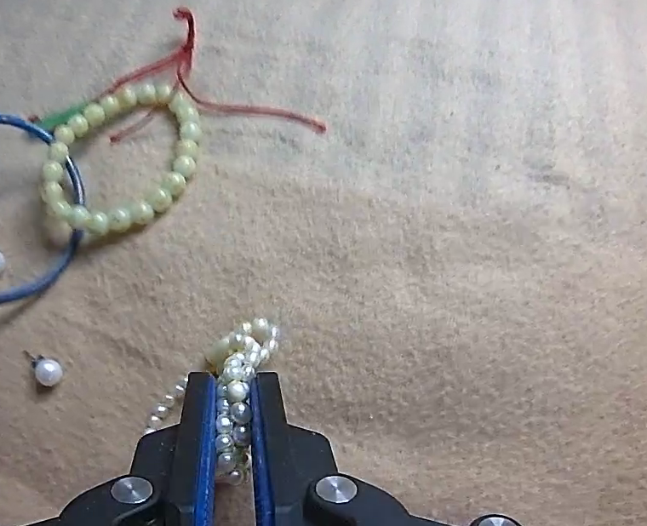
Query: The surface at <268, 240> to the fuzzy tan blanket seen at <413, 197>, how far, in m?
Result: 0.048
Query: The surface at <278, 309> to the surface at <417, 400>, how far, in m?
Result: 0.048
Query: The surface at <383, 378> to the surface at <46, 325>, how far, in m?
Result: 0.109
